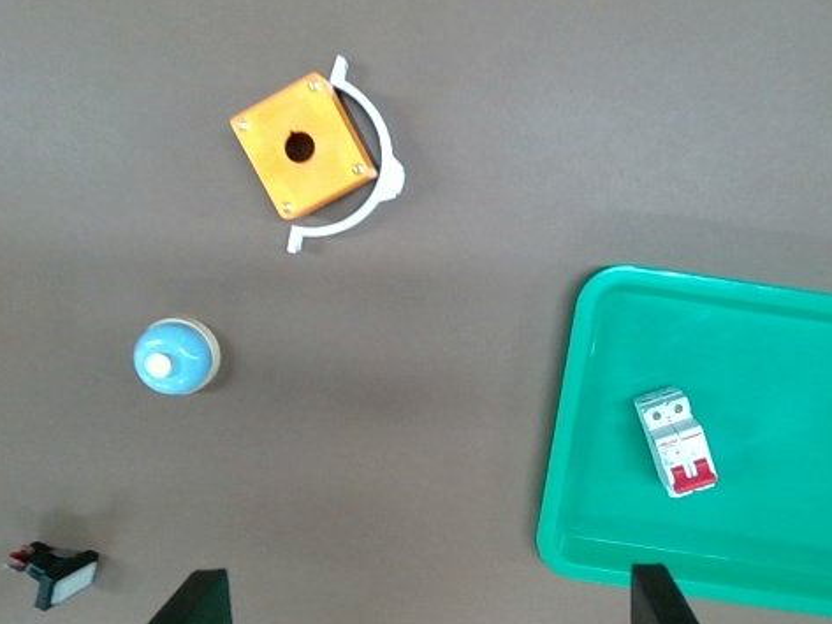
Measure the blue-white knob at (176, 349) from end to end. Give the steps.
Actual size ~ 6.0 cm
Edges: (176, 319), (176, 394)
Apparent size = 394 - 319 = 75 px
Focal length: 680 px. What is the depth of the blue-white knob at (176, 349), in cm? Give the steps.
Depth = focal length * actual size / apparent size = 680 * 6.0 / 75 = 54.4 cm
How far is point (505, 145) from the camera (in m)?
0.523
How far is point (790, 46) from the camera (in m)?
0.502
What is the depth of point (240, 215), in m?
0.540
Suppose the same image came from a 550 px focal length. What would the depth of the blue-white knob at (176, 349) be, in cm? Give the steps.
Depth = focal length * actual size / apparent size = 550 * 6.0 / 75 = 44.0 cm
